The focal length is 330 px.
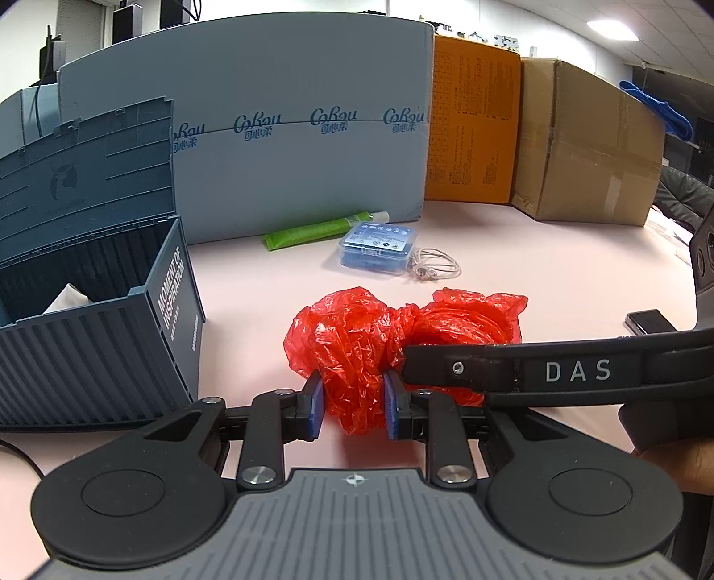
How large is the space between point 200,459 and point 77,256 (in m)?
0.234

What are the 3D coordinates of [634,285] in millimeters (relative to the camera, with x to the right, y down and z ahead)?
(370, -18, 327)

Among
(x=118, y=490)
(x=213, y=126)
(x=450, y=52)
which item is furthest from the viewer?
(x=450, y=52)

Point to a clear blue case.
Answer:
[379, 246]

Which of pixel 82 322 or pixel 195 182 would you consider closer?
pixel 82 322

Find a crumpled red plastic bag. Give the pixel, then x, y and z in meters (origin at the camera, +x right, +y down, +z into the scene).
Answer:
(357, 339), at (0.001, 0.018, 0.144)

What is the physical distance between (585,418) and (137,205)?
0.347 m

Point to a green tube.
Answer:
(321, 230)

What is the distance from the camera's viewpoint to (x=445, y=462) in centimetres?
6.5

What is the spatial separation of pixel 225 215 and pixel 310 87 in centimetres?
18.1

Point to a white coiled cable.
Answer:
(435, 266)

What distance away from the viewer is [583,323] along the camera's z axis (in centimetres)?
26.2

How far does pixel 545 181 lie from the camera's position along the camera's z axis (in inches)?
17.63

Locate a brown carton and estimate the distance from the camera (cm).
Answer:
[585, 143], 41.5 cm

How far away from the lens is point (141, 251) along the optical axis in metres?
0.210

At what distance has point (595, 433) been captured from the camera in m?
0.163

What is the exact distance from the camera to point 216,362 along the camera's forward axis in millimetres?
221

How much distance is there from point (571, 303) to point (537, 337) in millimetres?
88

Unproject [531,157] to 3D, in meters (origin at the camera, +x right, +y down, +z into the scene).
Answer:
(0.292, -0.235, 0.462)

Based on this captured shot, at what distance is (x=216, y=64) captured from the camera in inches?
10.72

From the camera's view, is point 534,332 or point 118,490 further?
point 534,332

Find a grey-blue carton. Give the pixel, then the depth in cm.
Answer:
(295, 121), 33.2 cm

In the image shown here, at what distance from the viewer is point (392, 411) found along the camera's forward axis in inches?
4.09
